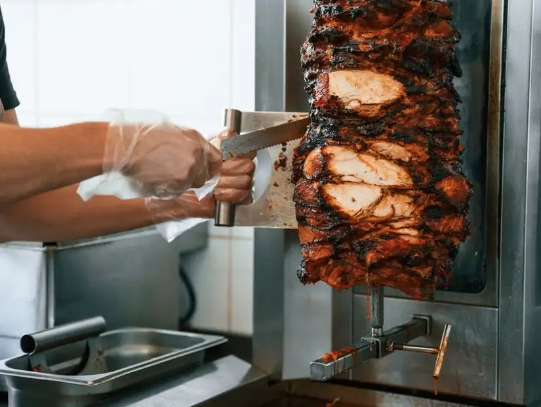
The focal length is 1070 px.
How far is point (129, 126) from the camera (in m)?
1.13
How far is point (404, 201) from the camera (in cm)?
114.1
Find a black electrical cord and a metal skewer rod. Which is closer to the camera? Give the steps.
Black electrical cord: at (189, 298), depth ≈ 174.5 cm
Metal skewer rod: at (376, 310), depth ≈ 122.6 cm
Depths: 122.6 < 174.5
Closer to the camera: metal skewer rod
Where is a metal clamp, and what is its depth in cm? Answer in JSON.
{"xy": [381, 343], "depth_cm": 120.2}
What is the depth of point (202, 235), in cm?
173.9
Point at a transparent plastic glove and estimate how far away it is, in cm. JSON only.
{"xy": [159, 155], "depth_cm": 114.0}
